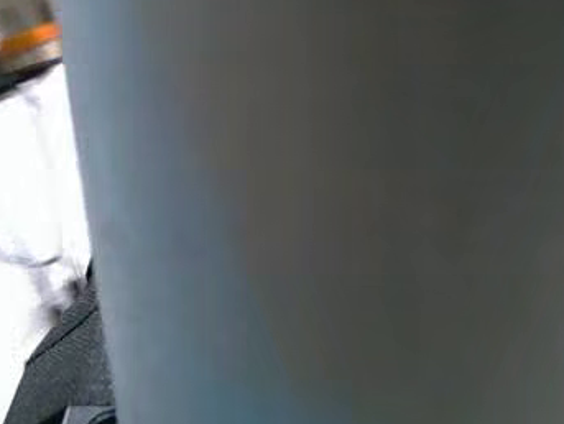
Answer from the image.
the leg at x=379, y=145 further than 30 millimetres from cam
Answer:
yes
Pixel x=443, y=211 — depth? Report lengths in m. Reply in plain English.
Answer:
Measured from the camera, pixel x=443, y=211 is 0.04 metres away.
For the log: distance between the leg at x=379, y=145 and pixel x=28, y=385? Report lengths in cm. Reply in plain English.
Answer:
Taking depth into account, the leg at x=379, y=145 and pixel x=28, y=385 are 5 centimetres apart.
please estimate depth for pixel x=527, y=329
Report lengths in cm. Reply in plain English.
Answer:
Pixel x=527, y=329 sits 5 centimetres from the camera.
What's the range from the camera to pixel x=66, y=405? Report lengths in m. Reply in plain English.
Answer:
Relative to the camera, pixel x=66, y=405 sits at a depth of 0.07 metres.
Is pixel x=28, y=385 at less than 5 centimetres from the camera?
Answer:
no
